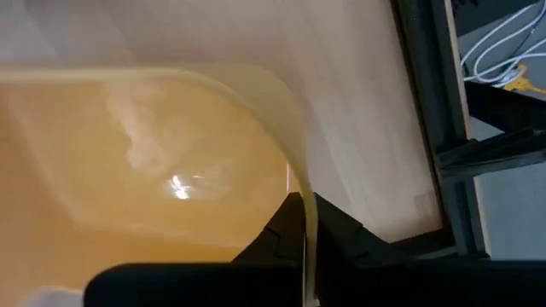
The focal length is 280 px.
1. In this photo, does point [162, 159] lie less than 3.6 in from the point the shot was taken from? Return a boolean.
False
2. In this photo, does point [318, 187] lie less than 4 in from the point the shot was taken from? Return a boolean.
False
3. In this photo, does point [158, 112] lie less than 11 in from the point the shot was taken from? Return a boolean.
True
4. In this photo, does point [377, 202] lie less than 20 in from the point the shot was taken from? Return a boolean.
True
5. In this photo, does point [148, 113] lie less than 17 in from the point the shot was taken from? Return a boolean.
True
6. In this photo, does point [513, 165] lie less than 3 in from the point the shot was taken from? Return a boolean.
False
